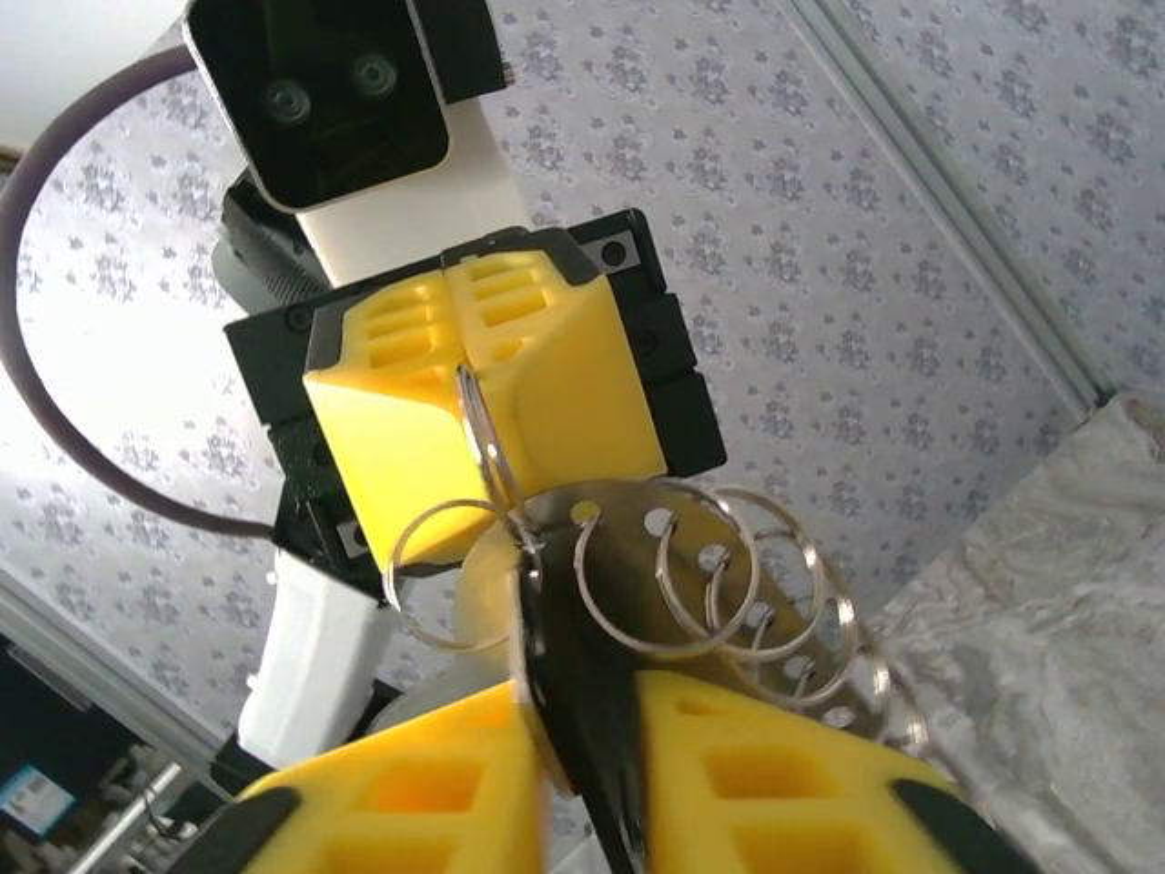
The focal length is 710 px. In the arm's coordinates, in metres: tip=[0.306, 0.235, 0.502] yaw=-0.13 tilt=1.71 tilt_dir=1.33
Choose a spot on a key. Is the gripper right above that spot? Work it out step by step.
Key: pixel (568, 720)
Spot straight below the gripper: (592, 707)
Error right in the image ≈ 0.001 m
Error up in the image ≈ -0.010 m
Image right, in the arm's axes = (cos(yaw), sin(yaw)) = (cos(-0.13), sin(-0.13)) = (0.992, -0.130)
Image up, in the arm's axes = (-sin(yaw), cos(yaw)) = (0.130, 0.992)
Move = error right × image right + error up × image up = 0.001 × (0.992, -0.130) + (-0.010) × (0.130, 0.992) = (0.000, -0.010) m
Goal = tip + move = (0.306, 0.235) + (0.000, -0.010) = (0.306, 0.225) m
Length of the move = √(0.000² + (-0.010)²) = 0.010 m
Lined up (within 0.02 m)? 0.010 < 0.02, so yes
